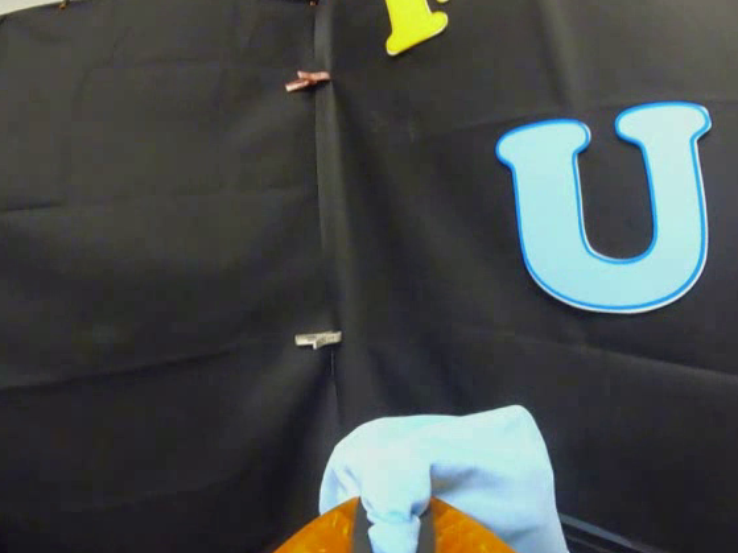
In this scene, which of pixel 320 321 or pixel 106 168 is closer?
pixel 106 168

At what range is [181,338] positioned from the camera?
2.779ft

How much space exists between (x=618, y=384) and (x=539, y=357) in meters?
0.152

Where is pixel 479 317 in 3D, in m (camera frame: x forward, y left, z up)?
(0.774, -0.204, -0.084)

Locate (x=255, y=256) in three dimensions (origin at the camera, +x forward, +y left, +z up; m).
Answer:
(0.949, 0.254, 0.055)

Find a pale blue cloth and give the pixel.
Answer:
(456, 477)

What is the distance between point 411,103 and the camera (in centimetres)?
84.0

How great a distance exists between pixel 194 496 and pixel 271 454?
0.226 meters

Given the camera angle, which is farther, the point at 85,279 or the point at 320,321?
the point at 320,321

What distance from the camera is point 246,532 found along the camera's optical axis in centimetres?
86.6

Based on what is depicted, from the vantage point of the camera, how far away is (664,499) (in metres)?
0.471

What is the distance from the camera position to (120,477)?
736 mm

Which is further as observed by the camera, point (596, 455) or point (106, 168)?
point (106, 168)

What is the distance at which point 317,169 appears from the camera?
1.043m

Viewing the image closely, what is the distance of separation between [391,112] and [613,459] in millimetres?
890

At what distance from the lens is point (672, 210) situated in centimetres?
46.7

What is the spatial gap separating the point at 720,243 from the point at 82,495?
50.01 inches

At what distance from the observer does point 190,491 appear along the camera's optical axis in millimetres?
814
